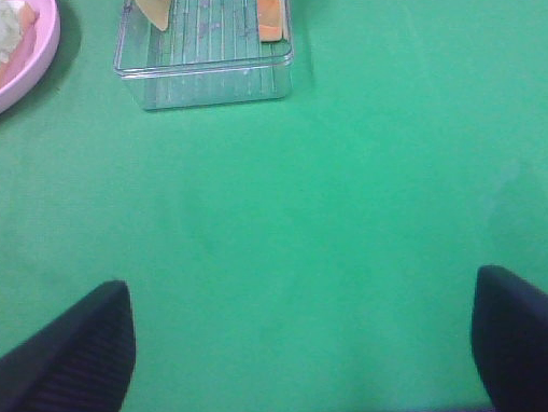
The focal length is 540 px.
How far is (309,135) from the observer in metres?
0.412

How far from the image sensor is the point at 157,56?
465 millimetres

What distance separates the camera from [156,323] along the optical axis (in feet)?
1.139

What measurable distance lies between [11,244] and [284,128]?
0.690 feet

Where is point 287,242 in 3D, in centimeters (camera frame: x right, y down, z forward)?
(1.0, 2.4, 36.7)

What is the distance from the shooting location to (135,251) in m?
0.373

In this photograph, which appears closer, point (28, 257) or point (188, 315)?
point (188, 315)

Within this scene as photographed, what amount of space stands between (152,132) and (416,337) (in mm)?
247

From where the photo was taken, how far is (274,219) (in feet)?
1.237

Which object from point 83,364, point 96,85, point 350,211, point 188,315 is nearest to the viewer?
point 83,364

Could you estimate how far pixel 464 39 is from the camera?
1.477ft

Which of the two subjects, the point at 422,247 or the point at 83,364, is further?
the point at 422,247

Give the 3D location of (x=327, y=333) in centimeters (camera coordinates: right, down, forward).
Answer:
(3.3, 7.8, 33.4)

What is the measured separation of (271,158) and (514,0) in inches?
10.68

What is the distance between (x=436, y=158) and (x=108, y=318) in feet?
1.078

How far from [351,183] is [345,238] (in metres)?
0.044

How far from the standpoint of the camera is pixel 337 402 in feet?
1.032

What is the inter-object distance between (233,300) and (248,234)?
47mm

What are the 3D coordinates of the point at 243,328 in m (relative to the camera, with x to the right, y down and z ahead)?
(-0.018, 0.075, 0.341)

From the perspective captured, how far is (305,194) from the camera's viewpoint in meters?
0.385

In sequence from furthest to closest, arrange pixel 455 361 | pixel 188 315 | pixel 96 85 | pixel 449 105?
pixel 96 85 > pixel 449 105 > pixel 188 315 > pixel 455 361

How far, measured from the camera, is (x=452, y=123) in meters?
0.406

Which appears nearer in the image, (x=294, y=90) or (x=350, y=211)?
(x=350, y=211)
